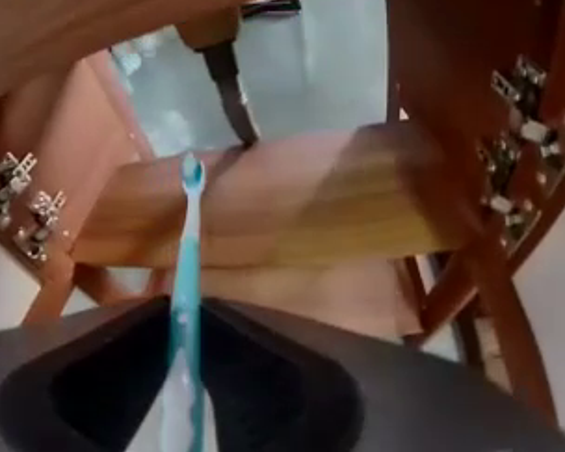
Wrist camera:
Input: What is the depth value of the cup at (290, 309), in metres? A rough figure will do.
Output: not found
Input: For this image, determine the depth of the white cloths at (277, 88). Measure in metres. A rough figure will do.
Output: no white cloths visible
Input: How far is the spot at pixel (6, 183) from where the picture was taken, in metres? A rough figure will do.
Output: 0.22 metres
